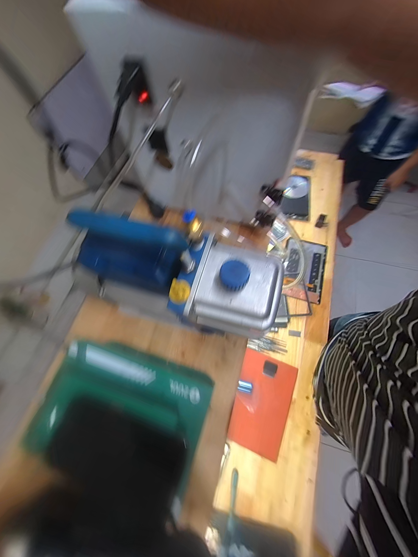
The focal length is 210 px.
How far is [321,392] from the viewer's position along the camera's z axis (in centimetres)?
44.8

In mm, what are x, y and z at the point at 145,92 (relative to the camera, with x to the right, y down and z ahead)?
(-85, -246, 278)

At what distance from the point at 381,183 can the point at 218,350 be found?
111.0 cm

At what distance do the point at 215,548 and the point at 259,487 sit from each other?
0.138m

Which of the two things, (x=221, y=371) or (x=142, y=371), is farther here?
(x=221, y=371)

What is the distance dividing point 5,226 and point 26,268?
0.794ft

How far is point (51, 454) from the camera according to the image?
223mm

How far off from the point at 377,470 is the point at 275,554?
509mm

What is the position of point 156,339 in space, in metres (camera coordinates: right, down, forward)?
(-0.097, 0.111, 0.384)

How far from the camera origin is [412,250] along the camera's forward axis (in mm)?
1318

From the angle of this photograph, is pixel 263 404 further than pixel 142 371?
Yes

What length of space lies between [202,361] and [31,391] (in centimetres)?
122.6

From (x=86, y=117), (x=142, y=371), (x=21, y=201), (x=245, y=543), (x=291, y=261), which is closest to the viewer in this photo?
(x=142, y=371)

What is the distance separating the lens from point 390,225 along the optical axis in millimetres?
1298

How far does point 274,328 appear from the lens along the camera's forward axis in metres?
0.638

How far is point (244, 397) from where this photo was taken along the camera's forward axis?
57.3cm

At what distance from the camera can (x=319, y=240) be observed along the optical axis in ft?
2.448

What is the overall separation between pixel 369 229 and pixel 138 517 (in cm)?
166.5

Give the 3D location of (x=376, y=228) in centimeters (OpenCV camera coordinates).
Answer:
(106.2, -31.4, 133.1)

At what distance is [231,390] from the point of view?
35.9 cm

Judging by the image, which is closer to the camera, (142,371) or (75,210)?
(75,210)

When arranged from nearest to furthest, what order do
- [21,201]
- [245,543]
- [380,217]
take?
[245,543] < [21,201] < [380,217]

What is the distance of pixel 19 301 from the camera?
1.182m
